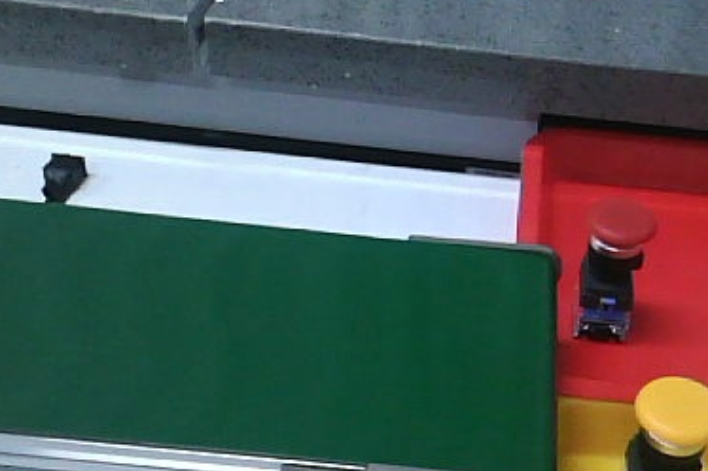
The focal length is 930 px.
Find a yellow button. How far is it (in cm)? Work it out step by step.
Position in the image: (680, 411)
Edge pixels: (650, 383), (707, 441)
Size in pixels = √((707 − 650)² + (441 − 383)²) = 81 px
Real size ≈ 3.5 cm
Depth = focal length × real size / size in pixels = 930 × 3.5 / 81 = 40.2 cm
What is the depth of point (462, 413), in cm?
39.5
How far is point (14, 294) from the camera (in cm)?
42.9
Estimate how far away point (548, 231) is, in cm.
59.3
